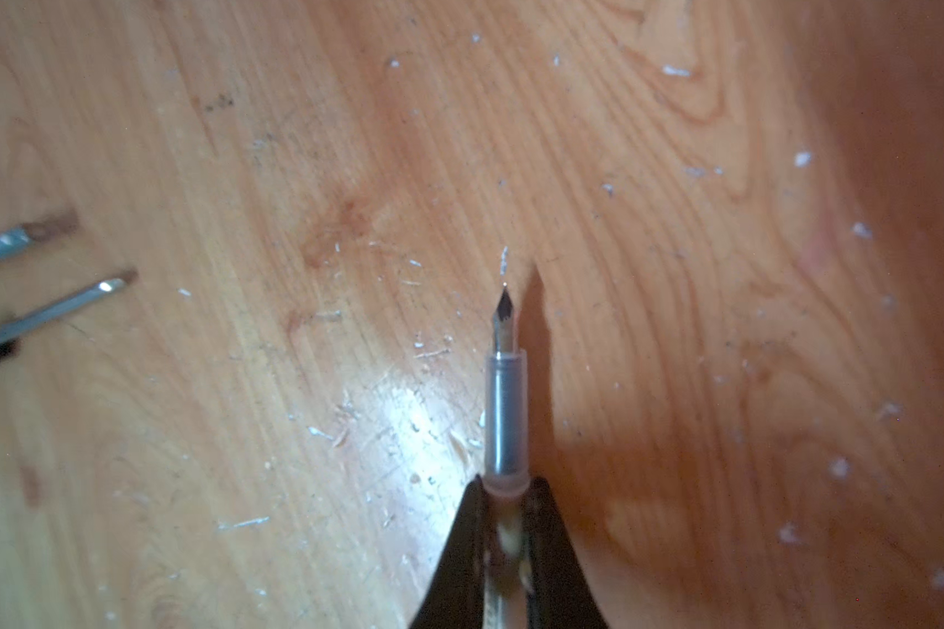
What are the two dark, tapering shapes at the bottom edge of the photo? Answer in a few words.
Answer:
The gripper's fingers
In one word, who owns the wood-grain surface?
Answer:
Unknown
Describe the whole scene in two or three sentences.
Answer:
A dark gripper holds a slim tool with a pointed metal tip and a translucent sleeve above a wood-grain surface. Small pale scraps and flecks are scattered over the surface, and a bright glare shows near the tool. Two thin metallic objects poke in from the left edge.
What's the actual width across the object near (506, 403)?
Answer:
1.0 cm
